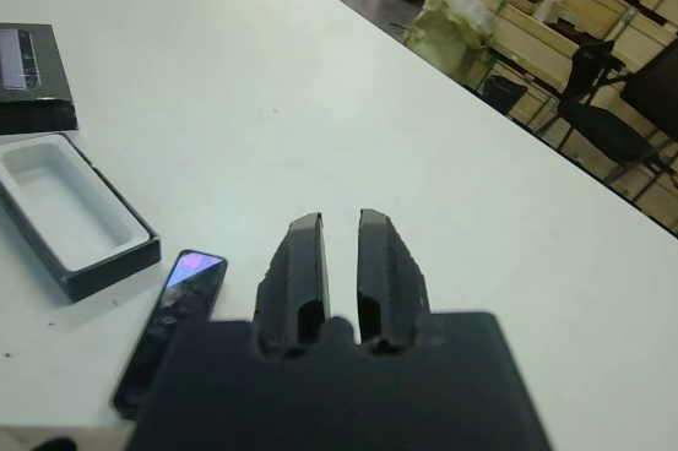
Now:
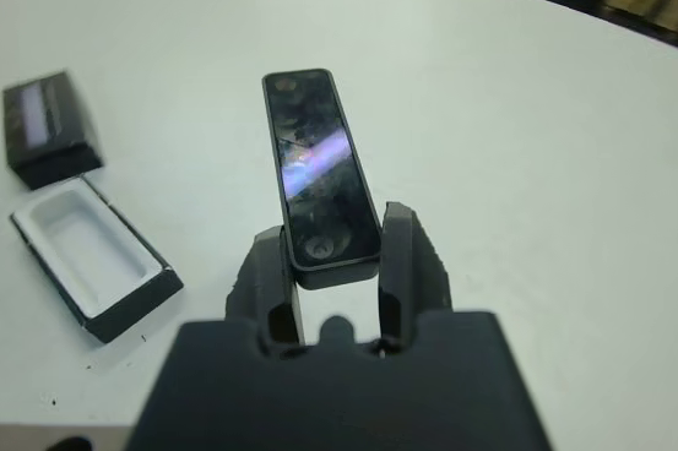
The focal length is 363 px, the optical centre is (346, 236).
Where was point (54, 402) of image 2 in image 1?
[10, 355]
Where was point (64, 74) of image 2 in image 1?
[49, 27]
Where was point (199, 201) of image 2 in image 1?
[180, 186]
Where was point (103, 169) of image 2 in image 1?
[77, 131]
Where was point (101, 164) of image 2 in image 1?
[76, 126]
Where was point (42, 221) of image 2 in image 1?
[12, 167]
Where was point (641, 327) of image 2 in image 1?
[532, 355]
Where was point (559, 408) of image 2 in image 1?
hidden
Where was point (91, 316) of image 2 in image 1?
[71, 271]
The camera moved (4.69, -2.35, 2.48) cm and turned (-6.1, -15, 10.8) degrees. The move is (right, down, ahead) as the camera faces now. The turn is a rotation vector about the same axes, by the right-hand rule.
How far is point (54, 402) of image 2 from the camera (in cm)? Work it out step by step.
Same point in image 1: (10, 355)
Lens distortion: too large to triangulate
Depth by eye ≈ 17.5 cm
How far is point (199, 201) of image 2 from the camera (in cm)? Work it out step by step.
Same point in image 1: (180, 186)
Lens distortion: small
With the camera's turn undone = (180, 186) rotated by (6.1, 15, -10.8) degrees = (273, 173)
Disparity in x = 273 − 199 = 74 px
Pixels from centre = 273 − 346 = -73 px
Depth = (focal length × move right − pixels from centre × move ahead) / disparity = (363 × 4.69 − (-73) × 2.48) / 74 = (1702.47 − (-181.04)) / 74 = 1883.51 / 74 = 25.5 cm
